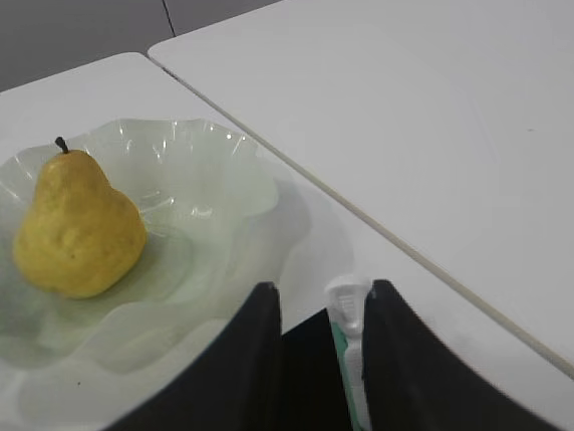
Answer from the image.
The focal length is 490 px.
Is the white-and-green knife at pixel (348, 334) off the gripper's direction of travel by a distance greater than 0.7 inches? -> yes
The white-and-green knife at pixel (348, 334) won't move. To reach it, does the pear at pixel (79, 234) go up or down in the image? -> down
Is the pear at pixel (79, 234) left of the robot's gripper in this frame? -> yes
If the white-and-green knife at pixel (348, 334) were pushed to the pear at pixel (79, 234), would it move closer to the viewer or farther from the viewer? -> farther
